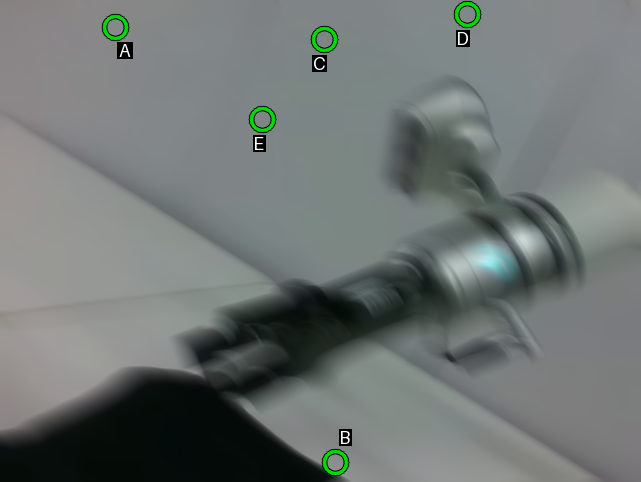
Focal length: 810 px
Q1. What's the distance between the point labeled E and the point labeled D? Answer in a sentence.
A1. The real-world distance between the point labeled E and the point labeled D is approximately 25.6 centimeters.

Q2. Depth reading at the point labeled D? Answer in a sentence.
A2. The camera is separated from the point labeled D by 86.0 centimeters.

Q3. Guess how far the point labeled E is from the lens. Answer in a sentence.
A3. The z-distance from the camera to the point labeled E is 94.8 centimeters.

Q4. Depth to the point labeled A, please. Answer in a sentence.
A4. Relative to the camera, the point labeled A sits at a depth of 100.3 centimeters.

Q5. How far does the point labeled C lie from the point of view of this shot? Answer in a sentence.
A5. Looking through the camera, the point labeled C is about 91.6 centimeters away.

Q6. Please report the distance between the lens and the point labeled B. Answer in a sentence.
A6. The camera's distance to the point labeled B comes out to 58.9 centimeters.

